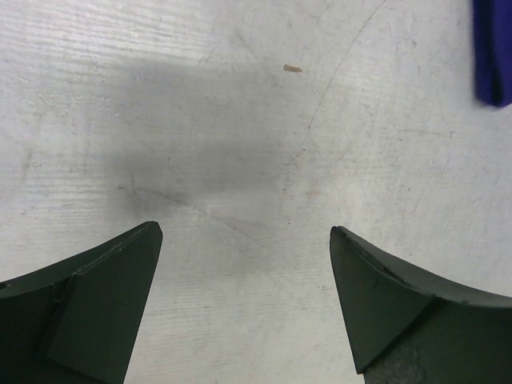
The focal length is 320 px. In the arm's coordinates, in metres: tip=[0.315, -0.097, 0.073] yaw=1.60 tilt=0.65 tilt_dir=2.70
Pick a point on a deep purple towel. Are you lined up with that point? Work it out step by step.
Deep purple towel: pixel (491, 14)
Going straight down, the gripper lands at: (218, 194)
Gap right in the image ≈ 0.194 m
Gap up in the image ≈ 0.115 m
Image right, in the arm's axes = (cos(yaw), sin(yaw)) = (cos(1.60), sin(1.60)) = (-0.029, 1.000)
Image up, in the arm's axes = (-sin(yaw), cos(yaw)) = (-1.000, -0.029)
Move = gap right * image right + gap up * image up = 0.194 * (-0.029, 1.000) + 0.115 * (-1.000, -0.029) = (-0.121, 0.191) m
Goal = tip + move = (0.315, -0.097) + (-0.121, 0.191) = (0.194, 0.094) m
Distance to move = sqrt((-0.121)^2 + 0.191^2) = 0.226 m
Lined up (within 0.02 m)? 0.226 >= 0.02, so no
